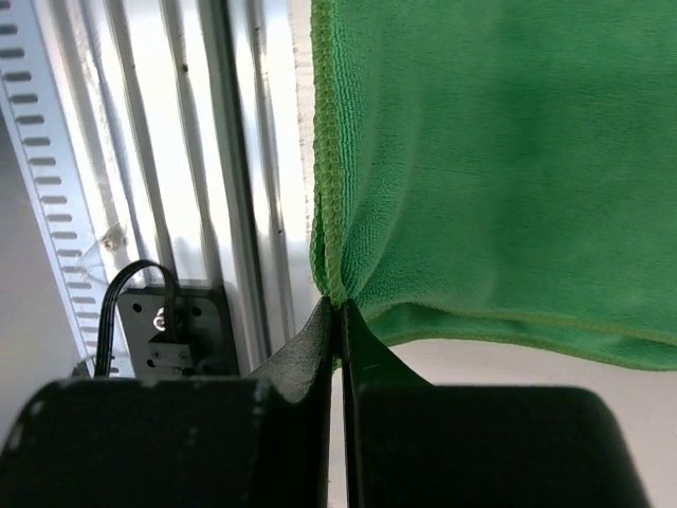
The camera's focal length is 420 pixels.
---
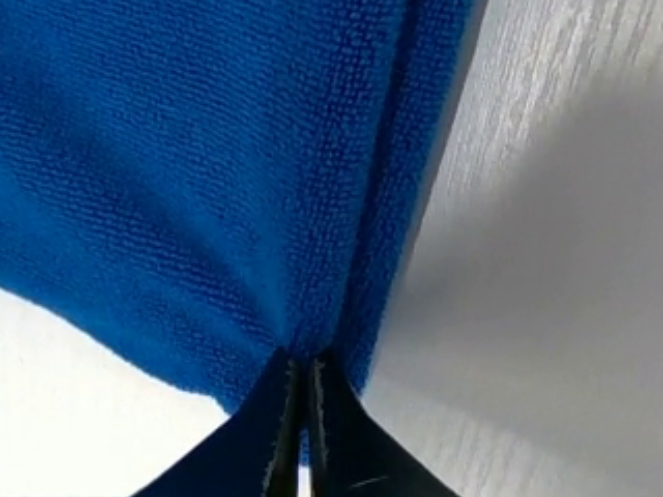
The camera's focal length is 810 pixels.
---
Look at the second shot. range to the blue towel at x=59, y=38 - 16.2cm
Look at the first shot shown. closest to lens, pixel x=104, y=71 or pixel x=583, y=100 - Pixel x=583, y=100
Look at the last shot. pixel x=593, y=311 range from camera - 13.4cm
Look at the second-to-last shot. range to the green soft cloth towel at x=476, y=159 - 18.6cm
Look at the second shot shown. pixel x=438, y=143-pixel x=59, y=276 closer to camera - Pixel x=438, y=143
